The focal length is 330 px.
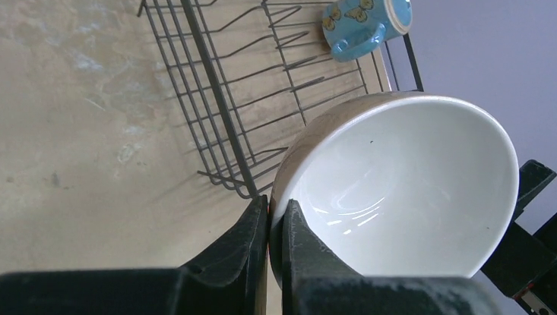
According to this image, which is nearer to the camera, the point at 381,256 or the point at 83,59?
the point at 381,256

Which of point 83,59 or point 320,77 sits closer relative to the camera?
point 83,59

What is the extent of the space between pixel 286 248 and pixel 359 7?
18.03 inches

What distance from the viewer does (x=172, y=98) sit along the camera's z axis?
357mm

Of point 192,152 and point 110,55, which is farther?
point 192,152

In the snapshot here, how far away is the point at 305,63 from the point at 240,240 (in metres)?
0.453

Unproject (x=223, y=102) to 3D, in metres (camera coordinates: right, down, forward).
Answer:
(-0.045, -0.046, 0.274)

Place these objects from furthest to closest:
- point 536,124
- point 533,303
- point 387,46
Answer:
point 387,46 → point 536,124 → point 533,303

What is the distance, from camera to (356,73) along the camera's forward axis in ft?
2.000

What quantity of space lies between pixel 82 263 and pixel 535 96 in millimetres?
747

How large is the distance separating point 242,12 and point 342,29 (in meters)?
0.156

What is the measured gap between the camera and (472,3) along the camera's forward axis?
606 mm

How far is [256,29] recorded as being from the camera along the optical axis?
17.61 inches

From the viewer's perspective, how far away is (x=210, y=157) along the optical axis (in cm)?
38.3

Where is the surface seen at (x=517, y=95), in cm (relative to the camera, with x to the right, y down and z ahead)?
(46.4, -12.1, 60.6)

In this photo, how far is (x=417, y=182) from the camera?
16.8cm

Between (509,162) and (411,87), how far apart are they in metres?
0.655

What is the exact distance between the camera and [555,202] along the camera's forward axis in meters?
0.621

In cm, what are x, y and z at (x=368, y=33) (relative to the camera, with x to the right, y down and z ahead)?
(13.2, -18.3, 46.9)

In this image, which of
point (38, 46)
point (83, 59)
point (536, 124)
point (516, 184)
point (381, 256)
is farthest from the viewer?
point (536, 124)

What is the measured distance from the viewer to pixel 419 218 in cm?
17.0

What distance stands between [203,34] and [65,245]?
25.9cm

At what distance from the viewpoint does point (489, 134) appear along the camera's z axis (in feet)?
0.442
